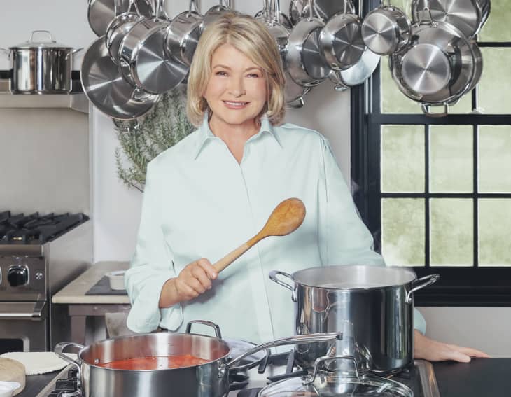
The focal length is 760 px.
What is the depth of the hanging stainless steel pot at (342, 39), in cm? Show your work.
Edge pixels: (344, 0), (355, 64)
Actual size ~ 20.9 cm
Apparent size = sqrt((355 - 344)**2 + (64 - 0)**2) = 65 px
Distance from the camera = focal length * actual size / apparent size = 760 * 20.9 / 65 = 244.4 cm
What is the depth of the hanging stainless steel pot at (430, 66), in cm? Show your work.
Edge pixels: (461, 34), (409, 99)
Actual size ~ 23.6 cm
Apparent size = sqrt((461 - 409)**2 + (99 - 34)**2) = 83 px
Distance from the camera = focal length * actual size / apparent size = 760 * 23.6 / 83 = 216.1 cm
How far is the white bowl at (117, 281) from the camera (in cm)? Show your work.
Edge pixels: (116, 270), (116, 290)
Actual size ~ 7.1 cm
Apparent size = 290 - 270 = 20 px
Distance from the camera = focal length * actual size / apparent size = 760 * 7.1 / 20 = 269.8 cm
